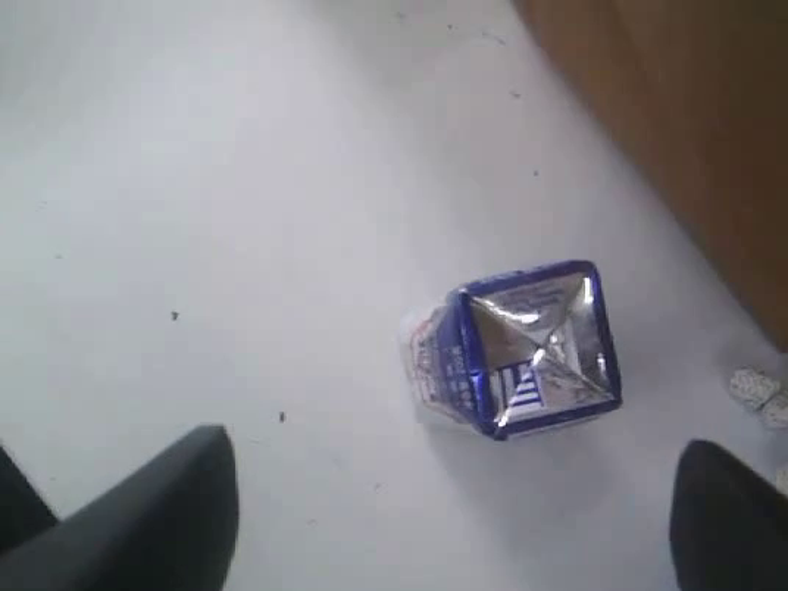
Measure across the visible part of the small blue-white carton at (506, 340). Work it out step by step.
True size ≈ 4.4 cm
Opposite edges: (492, 276), (527, 431)
Apparent size = √((527 − 492)² + (431 − 276)²) = 159 px
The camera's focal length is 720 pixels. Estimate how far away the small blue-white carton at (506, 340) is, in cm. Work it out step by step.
Distance from the camera = focal length × true size / apparent size = 720 × 4.4 / 159 = 19.9 cm
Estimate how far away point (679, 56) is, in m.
0.246
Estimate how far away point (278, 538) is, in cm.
28.4
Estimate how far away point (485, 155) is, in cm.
31.8
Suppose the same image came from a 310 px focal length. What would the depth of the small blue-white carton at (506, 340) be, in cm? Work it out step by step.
Distance from the camera = focal length × true size / apparent size = 310 × 4.4 / 159 = 8.6 cm
